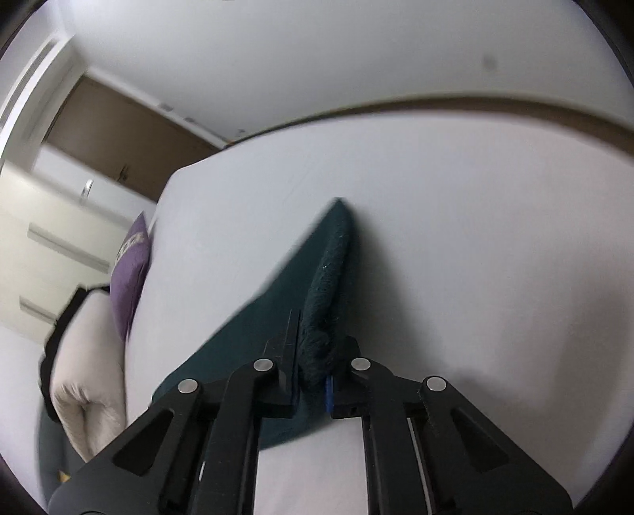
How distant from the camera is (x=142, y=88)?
1.507 meters

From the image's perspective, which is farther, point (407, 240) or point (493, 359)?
point (407, 240)

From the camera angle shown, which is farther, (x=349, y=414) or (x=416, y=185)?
(x=416, y=185)

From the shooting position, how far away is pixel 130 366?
24.20 inches

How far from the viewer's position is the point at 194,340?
29.5 cm

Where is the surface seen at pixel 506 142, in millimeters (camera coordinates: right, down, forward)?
(130, -77, 112)

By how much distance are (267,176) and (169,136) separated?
7.983 feet

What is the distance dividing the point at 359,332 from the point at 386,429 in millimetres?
92

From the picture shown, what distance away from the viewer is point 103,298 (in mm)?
911

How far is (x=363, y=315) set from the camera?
0.481ft

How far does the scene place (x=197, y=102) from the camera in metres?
1.549

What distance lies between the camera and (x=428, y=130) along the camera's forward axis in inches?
6.27

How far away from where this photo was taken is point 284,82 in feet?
3.360

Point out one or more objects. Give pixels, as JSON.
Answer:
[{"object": "sleeve", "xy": [277, 293]}]

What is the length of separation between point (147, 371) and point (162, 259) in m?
0.295

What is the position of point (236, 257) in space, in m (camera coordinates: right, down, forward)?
(-0.084, 0.000, 0.271)

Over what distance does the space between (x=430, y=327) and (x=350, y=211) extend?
0.328 feet

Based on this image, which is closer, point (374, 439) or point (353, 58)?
point (374, 439)
